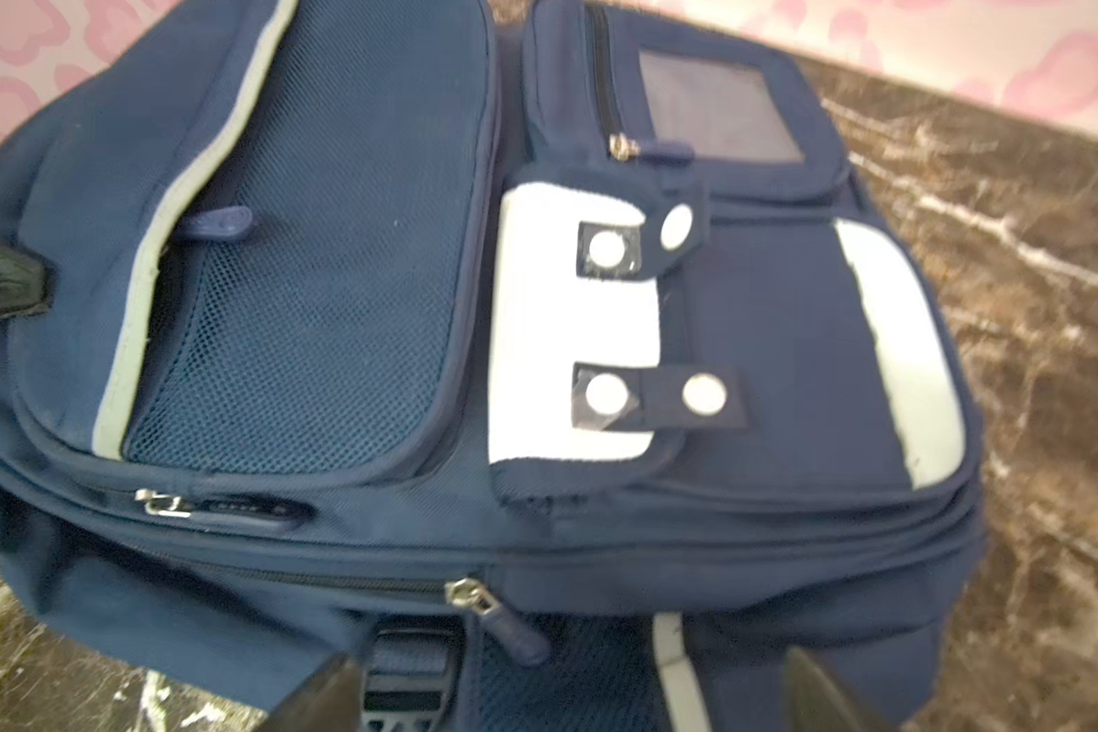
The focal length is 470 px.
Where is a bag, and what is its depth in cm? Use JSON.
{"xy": [504, 404], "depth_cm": 14.9}
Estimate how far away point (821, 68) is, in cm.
40.2
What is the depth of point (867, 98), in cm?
38.2
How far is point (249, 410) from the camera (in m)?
0.144
